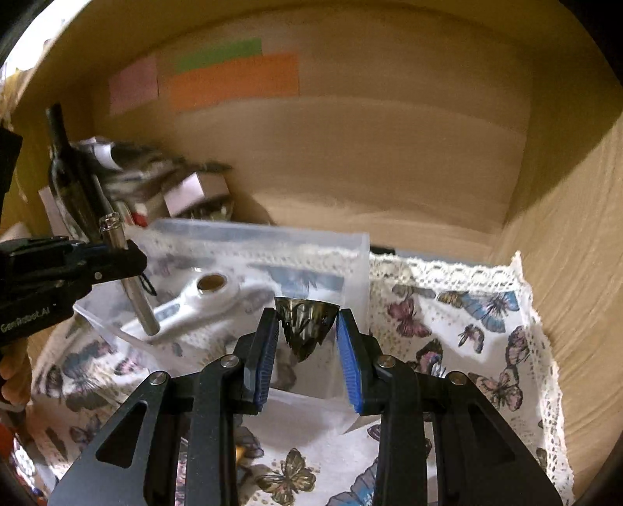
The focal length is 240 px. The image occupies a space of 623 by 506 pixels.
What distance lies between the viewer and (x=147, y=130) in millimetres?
311

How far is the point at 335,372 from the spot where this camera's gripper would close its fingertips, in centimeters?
8.0

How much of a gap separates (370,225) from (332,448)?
289 millimetres

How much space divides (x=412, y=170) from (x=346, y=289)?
17.7cm

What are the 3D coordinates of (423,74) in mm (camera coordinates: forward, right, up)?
(195, 139, 217)

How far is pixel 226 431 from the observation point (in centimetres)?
4.8

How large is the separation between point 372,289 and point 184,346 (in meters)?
0.21

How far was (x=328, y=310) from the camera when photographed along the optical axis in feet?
0.37

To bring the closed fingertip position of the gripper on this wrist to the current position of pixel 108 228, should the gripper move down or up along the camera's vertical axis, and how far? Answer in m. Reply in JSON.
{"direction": "up", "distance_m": 0.055}

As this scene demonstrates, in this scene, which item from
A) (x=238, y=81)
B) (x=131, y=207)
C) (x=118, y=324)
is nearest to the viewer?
(x=118, y=324)

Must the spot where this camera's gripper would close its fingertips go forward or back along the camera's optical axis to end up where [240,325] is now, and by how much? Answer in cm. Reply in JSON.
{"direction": "forward", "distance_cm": 10.0}

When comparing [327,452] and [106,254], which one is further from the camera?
[327,452]

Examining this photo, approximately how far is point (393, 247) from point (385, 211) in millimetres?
61

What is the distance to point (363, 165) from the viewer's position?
0.956 feet

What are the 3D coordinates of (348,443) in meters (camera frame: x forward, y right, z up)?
(0.139, 0.032, -0.139)

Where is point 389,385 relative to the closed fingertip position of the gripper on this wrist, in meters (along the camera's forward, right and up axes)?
(-0.063, 0.026, -0.004)

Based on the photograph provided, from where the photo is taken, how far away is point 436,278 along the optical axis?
10.34 inches

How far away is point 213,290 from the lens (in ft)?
0.71

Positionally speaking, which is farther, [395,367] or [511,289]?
[511,289]

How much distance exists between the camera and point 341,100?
245mm

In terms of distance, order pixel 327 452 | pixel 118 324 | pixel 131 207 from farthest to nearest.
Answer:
1. pixel 131 207
2. pixel 118 324
3. pixel 327 452

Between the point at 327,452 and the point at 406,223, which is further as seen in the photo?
the point at 406,223

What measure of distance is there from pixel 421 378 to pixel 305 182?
299mm

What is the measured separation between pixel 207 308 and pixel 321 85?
283 mm

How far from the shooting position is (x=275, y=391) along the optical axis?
111 mm

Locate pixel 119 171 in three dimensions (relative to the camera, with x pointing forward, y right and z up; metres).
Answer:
(0.257, -0.272, 0.128)

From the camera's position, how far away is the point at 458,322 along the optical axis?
0.22 m
